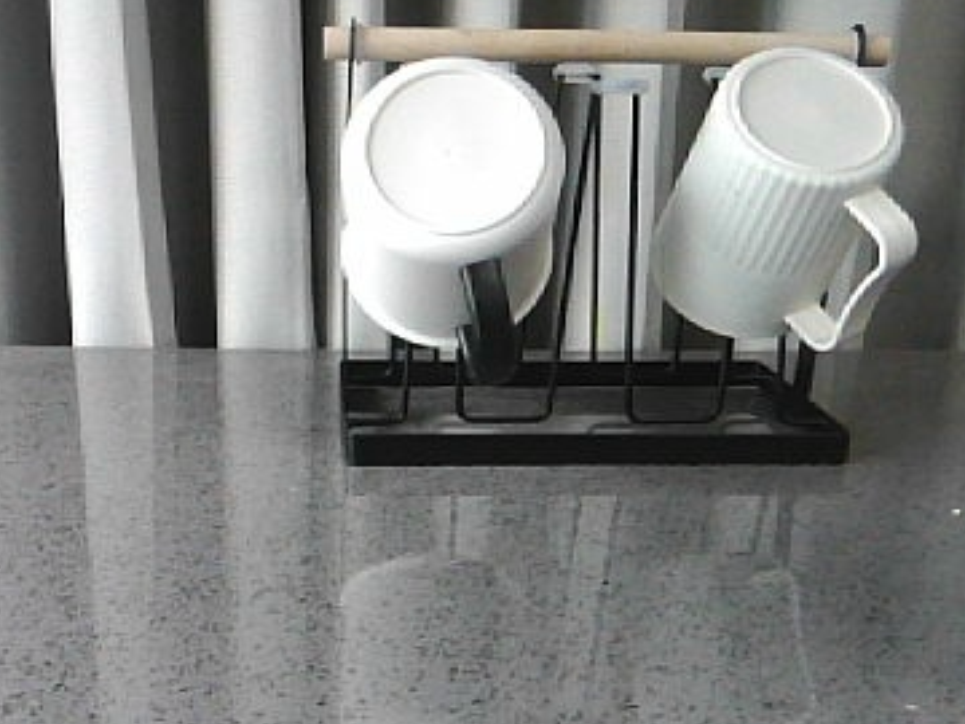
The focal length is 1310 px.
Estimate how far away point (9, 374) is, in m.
0.70
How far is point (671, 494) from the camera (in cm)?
54.4
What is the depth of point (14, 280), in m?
0.75
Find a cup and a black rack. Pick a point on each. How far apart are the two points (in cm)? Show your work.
Cup: at (773, 199), depth ≈ 51.9 cm
Black rack: at (679, 406), depth ≈ 64.9 cm
Offset across the image ≈ 6.9 cm
Depth offset = 64.9 − 51.9 = 13.0 cm
Straight-line distance = √(offset across the image² + depth offset²) = √(6.9² + 13.0²) = 14.7 cm
